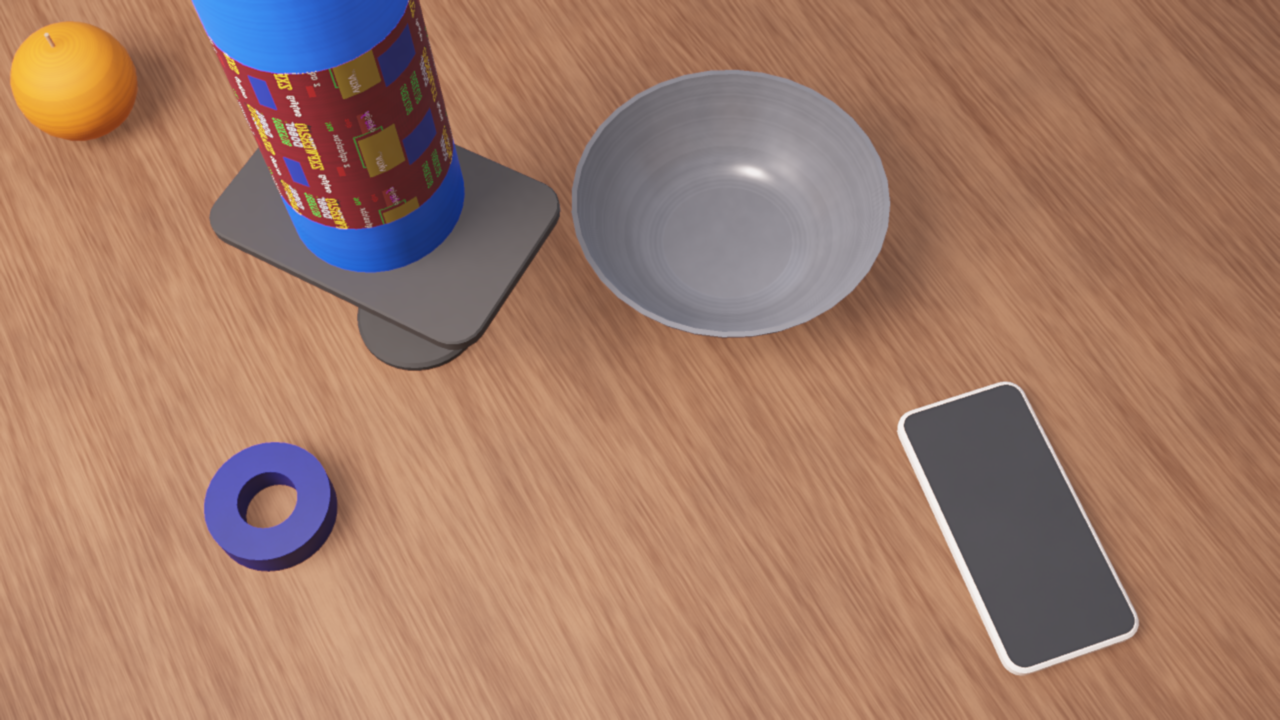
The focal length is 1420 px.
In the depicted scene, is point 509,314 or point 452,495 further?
point 509,314

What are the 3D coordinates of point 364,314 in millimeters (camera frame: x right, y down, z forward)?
(-158, -26, 814)

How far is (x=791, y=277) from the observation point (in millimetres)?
820

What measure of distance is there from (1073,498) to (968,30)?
1.058 feet

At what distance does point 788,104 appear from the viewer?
833 mm

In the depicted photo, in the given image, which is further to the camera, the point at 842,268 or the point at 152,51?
the point at 152,51

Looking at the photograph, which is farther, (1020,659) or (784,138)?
(784,138)

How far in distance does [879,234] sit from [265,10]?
371 millimetres

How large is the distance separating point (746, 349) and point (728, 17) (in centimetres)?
24.1

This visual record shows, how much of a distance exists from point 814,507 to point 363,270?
267mm

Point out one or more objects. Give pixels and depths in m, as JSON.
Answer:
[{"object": "bowl", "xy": [730, 203], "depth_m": 0.845}]

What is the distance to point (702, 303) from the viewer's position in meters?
0.814

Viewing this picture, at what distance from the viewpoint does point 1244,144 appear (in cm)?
85.9

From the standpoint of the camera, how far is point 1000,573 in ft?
2.404

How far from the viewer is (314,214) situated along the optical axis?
0.662 meters

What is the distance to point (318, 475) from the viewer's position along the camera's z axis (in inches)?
29.81

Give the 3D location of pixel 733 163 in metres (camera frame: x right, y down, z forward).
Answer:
(0.056, -0.118, 0.853)

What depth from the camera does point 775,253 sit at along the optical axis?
82.9 cm
